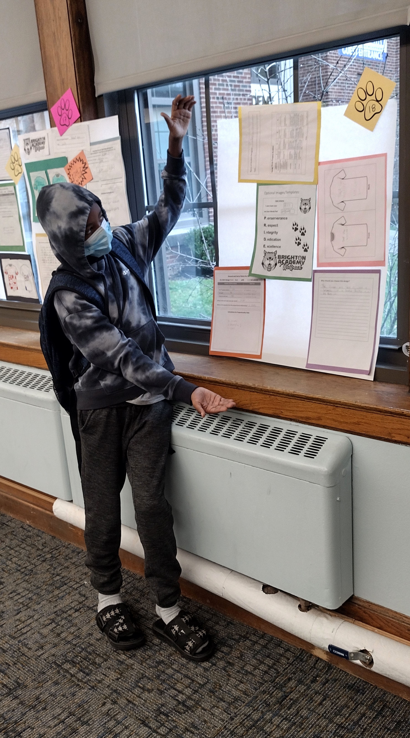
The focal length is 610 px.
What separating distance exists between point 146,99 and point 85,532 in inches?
57.1

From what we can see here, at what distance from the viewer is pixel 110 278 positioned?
5.58 feet

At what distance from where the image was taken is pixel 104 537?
6.09 ft

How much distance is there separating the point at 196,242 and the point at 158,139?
15.1 inches

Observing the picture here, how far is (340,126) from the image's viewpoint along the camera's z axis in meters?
1.57

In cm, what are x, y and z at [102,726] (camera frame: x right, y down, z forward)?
(-27, 92, 158)

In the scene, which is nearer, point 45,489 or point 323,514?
point 323,514

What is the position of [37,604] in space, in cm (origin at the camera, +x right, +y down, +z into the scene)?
(-57, 80, 208)

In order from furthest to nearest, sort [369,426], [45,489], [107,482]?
1. [45,489]
2. [107,482]
3. [369,426]

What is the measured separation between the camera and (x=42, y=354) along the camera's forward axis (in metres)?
2.31

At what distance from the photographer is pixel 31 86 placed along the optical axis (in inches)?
89.9

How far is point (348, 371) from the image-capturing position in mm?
1659

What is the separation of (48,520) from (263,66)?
6.13 ft

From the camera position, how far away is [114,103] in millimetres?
2133

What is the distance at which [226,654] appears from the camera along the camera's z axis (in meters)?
1.77

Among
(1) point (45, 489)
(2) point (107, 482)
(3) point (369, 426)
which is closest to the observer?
(3) point (369, 426)

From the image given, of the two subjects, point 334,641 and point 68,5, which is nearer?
point 334,641

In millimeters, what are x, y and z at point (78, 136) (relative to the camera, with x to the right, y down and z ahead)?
(-444, -816, 2146)

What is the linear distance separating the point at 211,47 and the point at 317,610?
62.6 inches

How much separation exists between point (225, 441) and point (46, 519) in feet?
3.87

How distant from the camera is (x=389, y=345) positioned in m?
1.64

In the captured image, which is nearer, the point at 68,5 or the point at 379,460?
the point at 379,460

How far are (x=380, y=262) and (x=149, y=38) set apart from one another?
992 mm
